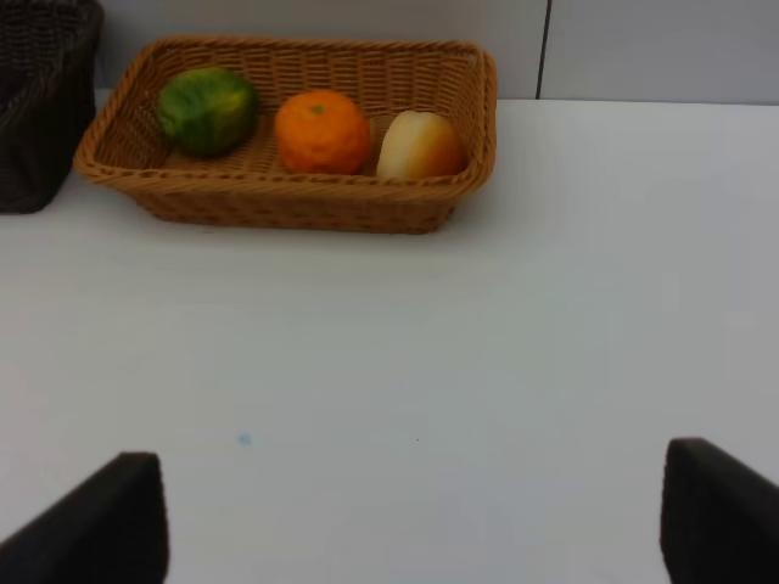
Where is the tan basket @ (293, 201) left-right relative to the gripper fingers, and how far? Roughly is fine.
7 cm left
Ignoring left-right and up-down, how far ahead of the fingers along the gripper's axis is the tan basket? Roughly is fine.
around 40 cm
